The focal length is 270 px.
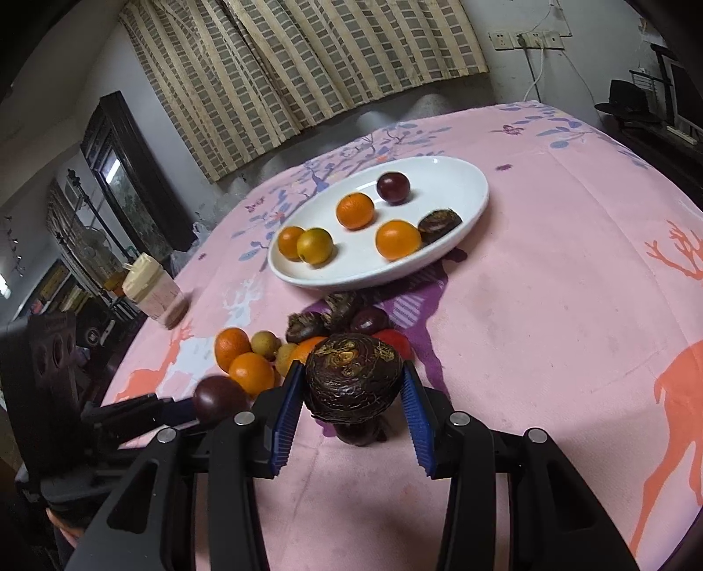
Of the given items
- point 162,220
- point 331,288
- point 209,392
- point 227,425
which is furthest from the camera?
point 162,220

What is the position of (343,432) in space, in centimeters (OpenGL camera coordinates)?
(-0.5, -7.2, -13.5)

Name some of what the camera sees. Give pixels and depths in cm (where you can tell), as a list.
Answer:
- jar (152, 292): 34.4 cm
- dark brown water chestnut (354, 376)

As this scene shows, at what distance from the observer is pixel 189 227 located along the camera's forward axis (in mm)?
1475

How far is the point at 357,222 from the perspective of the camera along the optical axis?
11.72 inches

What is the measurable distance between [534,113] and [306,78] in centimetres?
80.0

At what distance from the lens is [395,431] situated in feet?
0.463

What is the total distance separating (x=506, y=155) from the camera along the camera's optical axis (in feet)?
0.999

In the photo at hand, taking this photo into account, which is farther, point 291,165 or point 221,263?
point 291,165

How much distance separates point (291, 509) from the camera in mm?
122

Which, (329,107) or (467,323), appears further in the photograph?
(329,107)

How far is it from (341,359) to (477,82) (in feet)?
3.907

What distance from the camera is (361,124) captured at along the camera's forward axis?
98.0 cm

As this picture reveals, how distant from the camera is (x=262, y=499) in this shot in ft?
0.434

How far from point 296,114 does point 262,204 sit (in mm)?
576

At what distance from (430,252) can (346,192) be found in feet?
0.784

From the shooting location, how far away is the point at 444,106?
84.6 cm

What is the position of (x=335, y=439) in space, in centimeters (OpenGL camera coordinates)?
(-1.1, -8.7, -15.3)
